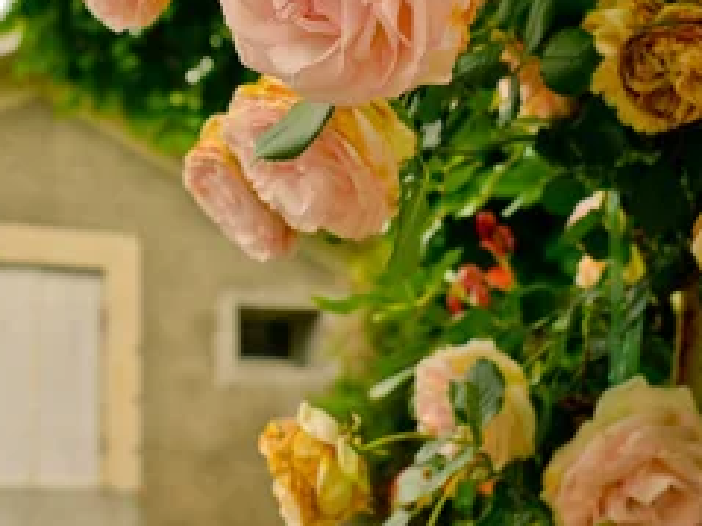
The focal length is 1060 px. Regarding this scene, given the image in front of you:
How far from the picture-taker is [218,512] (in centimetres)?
784

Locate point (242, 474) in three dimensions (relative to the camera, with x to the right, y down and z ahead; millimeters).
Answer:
(-818, 1543, 7970)

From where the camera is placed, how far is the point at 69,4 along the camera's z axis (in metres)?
2.79

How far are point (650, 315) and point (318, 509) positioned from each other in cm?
40

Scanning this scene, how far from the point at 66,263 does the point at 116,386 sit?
0.95 metres

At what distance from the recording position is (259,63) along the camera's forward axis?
0.57 metres

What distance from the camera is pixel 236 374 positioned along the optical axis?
26.5ft

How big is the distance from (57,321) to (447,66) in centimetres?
718

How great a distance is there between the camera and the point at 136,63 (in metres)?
2.72

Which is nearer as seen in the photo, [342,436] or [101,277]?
[342,436]

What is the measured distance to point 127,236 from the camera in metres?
7.80

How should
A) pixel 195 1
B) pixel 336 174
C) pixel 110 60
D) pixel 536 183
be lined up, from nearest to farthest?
pixel 336 174 < pixel 536 183 < pixel 195 1 < pixel 110 60

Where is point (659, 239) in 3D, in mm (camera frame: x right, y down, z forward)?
(288, -26, 1077)

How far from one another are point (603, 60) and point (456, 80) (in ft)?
0.38

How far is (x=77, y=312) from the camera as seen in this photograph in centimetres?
752

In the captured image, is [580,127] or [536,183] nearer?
[580,127]

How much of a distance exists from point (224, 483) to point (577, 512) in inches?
282

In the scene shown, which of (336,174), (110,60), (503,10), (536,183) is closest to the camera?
(336,174)

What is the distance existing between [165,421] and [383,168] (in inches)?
285

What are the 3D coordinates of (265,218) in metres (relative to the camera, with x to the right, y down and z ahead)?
(-0.07, -0.04, 0.85)

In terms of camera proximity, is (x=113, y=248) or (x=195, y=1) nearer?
(x=195, y=1)

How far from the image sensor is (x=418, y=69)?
55 cm

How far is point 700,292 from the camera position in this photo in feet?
3.40
